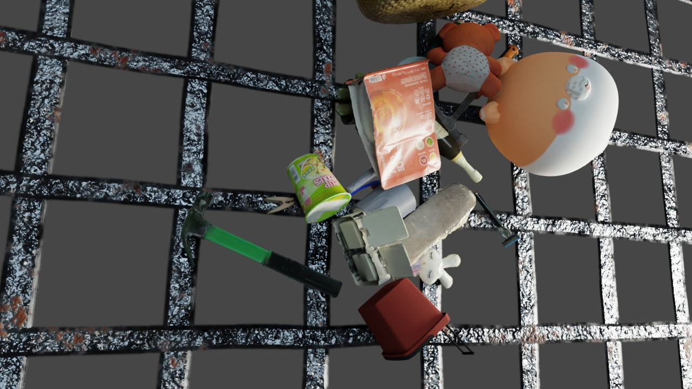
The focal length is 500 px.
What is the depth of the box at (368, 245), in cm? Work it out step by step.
Edge pixels: (360, 211), (380, 285)
True size across the view ≈ 14.3 cm
Size in pixels = sqrt((380 - 360)^2 + (285 - 211)^2) = 77 px
Depth = focal length * true size / size in pixels = 500 * 14.3 / 77 = 92.9 cm
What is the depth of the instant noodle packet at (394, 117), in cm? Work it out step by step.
Edge pixels: (385, 69), (413, 180)
True size across the view ≈ 22.3 cm
Size in pixels = sqrt((413 - 385)^2 + (180 - 69)^2) = 114 px
Depth = focal length * true size / size in pixels = 500 * 22.3 / 114 = 97.8 cm
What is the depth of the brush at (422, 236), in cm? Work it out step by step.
Edge pixels: (468, 188), (387, 269)
True size across the view ≈ 23.8 cm
Size in pixels = sqrt((468 - 387)^2 + (269 - 188)^2) = 115 px
Depth = focal length * true size / size in pixels = 500 * 23.8 / 115 = 103.5 cm
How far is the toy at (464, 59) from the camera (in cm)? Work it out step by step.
Edge pixels: (428, 61), (498, 62)
True size across the view ≈ 14.7 cm
Size in pixels = sqrt((498 - 428)^2 + (62 - 61)^2) = 70 px
Depth = focal length * true size / size in pixels = 500 * 14.7 / 70 = 105.0 cm
